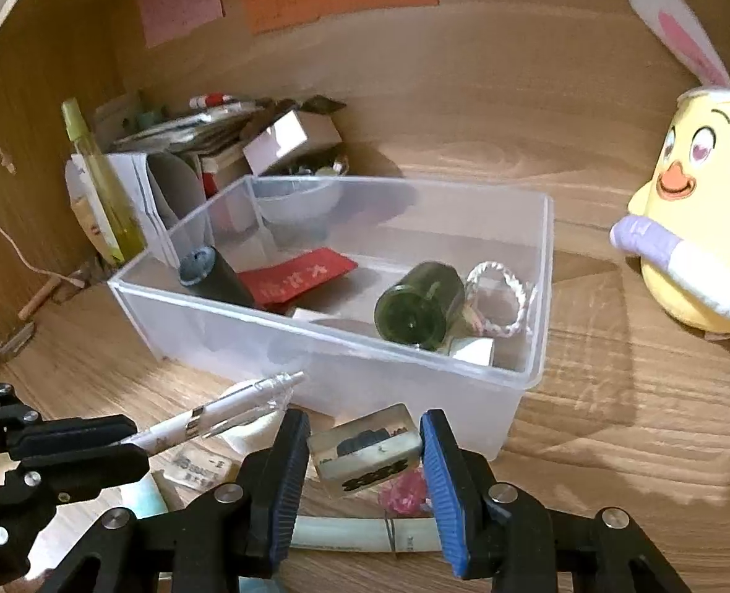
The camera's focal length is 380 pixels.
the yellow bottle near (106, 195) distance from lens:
329 millimetres.
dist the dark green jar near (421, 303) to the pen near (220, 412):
111 millimetres.
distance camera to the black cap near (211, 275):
177 millimetres.
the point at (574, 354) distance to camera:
214 millimetres.
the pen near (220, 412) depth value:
146 millimetres.
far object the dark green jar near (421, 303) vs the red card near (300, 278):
The red card.
